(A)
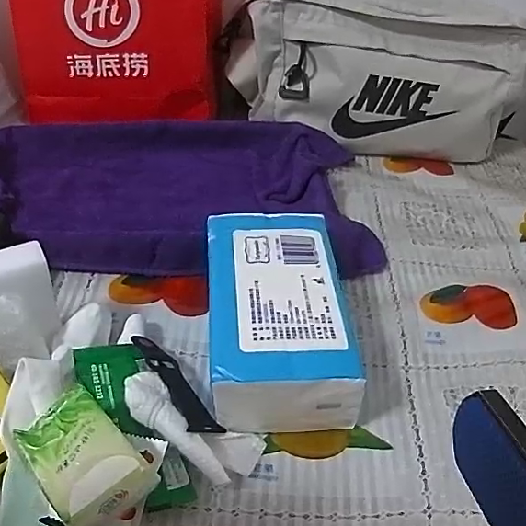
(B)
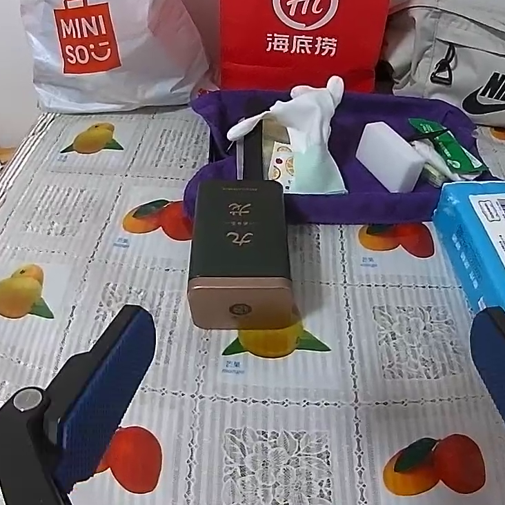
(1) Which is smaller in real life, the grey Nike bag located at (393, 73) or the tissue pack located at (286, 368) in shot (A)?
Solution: the tissue pack
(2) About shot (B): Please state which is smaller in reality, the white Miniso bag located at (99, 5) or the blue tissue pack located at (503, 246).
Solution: the blue tissue pack
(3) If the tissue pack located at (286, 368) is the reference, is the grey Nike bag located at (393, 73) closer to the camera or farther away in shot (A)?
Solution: farther
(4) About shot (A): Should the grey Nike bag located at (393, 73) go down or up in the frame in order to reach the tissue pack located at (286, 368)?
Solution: down
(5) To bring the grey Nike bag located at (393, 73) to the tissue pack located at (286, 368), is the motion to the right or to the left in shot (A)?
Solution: left
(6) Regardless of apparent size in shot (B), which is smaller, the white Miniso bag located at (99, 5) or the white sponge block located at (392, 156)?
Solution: the white sponge block
